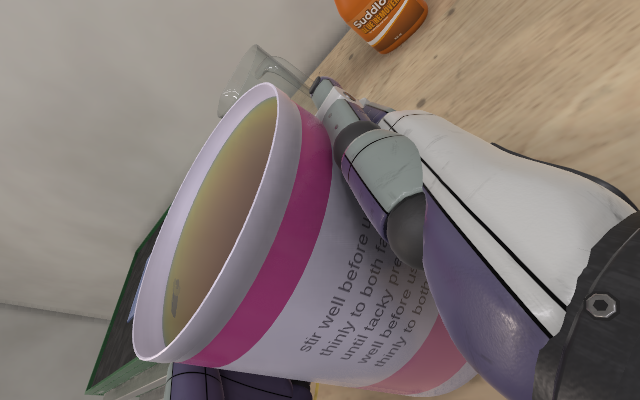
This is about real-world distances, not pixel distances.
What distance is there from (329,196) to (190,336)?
6.4 cm

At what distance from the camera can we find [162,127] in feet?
2.458

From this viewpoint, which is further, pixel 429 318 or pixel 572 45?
pixel 572 45

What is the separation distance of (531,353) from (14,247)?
157.0cm

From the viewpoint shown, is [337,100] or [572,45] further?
[572,45]

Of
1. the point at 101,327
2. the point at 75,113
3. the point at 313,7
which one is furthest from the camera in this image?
the point at 101,327

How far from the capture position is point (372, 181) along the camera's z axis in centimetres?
9.4

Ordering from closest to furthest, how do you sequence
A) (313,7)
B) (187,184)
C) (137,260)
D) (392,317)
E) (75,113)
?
(392,317), (187,184), (313,7), (75,113), (137,260)

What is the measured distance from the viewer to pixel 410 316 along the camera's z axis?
5.45 inches

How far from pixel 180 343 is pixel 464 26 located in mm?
394

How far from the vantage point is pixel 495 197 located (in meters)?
0.064

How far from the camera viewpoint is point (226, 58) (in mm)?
625

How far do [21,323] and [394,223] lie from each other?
6.987ft

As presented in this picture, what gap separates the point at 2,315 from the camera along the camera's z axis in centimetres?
150.1

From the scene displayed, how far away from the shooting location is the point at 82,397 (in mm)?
1538

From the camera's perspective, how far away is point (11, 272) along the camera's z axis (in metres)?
1.284

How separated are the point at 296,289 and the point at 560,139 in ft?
0.735

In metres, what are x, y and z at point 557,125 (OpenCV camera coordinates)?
(0.171, -0.054, 0.229)

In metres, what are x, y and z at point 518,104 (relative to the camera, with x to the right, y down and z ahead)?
(0.162, -0.078, 0.260)

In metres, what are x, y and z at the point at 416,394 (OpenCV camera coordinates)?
(0.056, 0.113, 0.186)

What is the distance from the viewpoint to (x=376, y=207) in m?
0.091

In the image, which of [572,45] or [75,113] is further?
[75,113]

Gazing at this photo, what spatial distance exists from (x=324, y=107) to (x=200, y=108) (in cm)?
64.9
